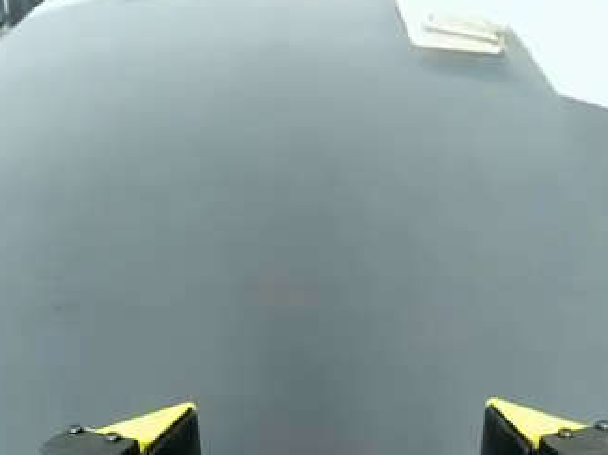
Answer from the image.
(1) Estimate the distance from the camera to the surface at 392,327. (Unit: inches)
Solution: 9.7
(2) Give me the depth of the surface at 47,286. (Unit: inches)
Solution: 10.0
(3) Camera-to-surface at 435,151 range in inches?
Solution: 13.7
(4) Judge whether the surface at 88,405 lies more than 6 inches away from the camera. Write 1 for yes and 0 for no.
Solution: 1
